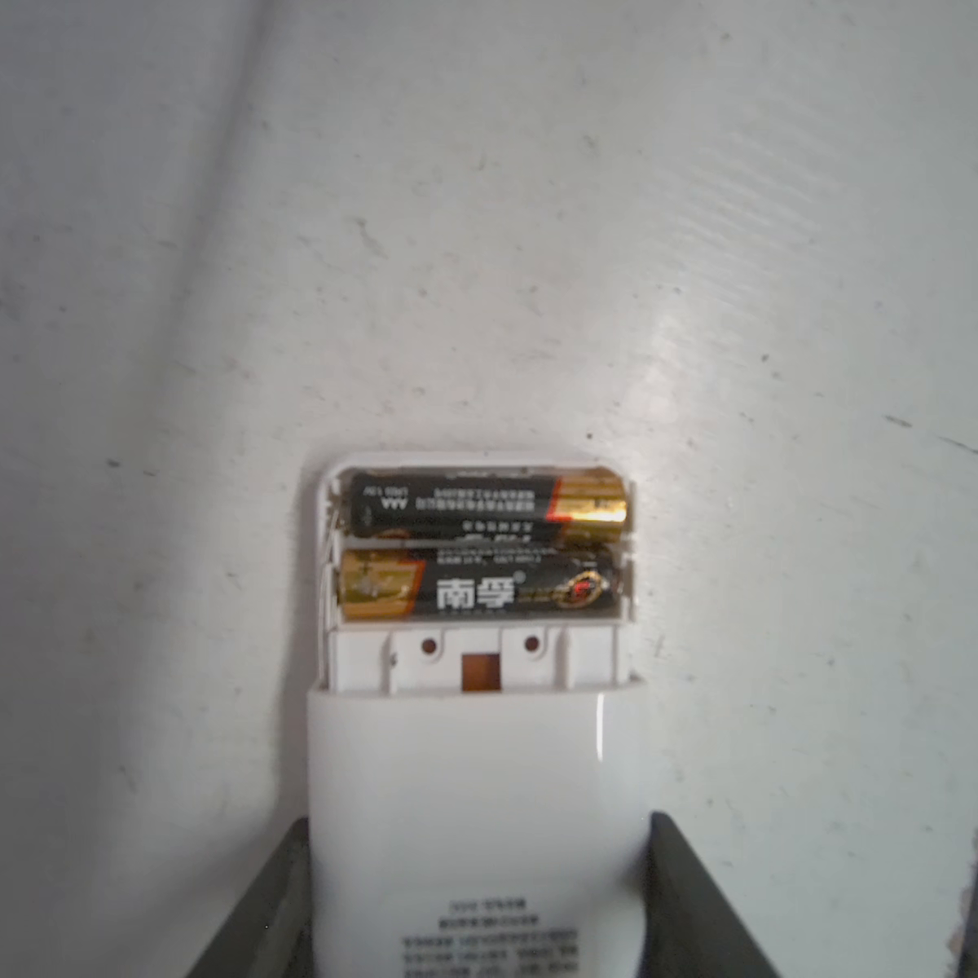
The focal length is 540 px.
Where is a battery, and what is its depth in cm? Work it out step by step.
Location: (423, 582)
Edges: (338, 584), (619, 578)
Size in the image = √((619 − 338)² + (584 − 578)²) = 281 px
Physical size ≈ 4.3 cm
Depth = focal length × physical size / size in the image = 540 × 4.3 / 281 = 8.3 cm
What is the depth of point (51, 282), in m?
0.092
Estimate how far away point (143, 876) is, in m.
0.095
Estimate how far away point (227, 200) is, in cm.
9.6
